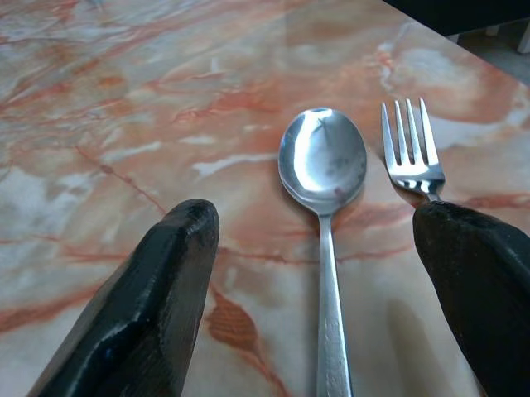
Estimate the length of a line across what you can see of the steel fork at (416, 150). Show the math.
Actual size ≈ 2.6 cm
Edge pixels: (385, 159), (434, 145)
Size in pixels = sqrt((434 - 385)^2 + (159 - 145)^2) = 51 px
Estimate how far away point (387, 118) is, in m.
0.182
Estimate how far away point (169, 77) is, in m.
0.283
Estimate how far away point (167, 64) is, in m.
0.303
